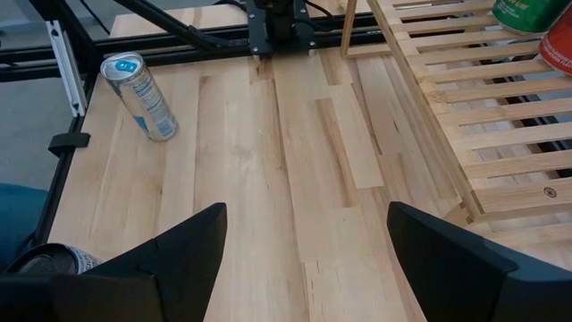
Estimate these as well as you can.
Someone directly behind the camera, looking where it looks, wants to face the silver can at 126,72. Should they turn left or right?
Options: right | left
left
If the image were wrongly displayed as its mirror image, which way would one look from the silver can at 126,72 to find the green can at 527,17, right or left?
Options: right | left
left
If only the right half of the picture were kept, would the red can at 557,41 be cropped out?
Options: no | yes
no
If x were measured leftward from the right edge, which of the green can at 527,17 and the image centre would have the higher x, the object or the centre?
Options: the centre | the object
the centre
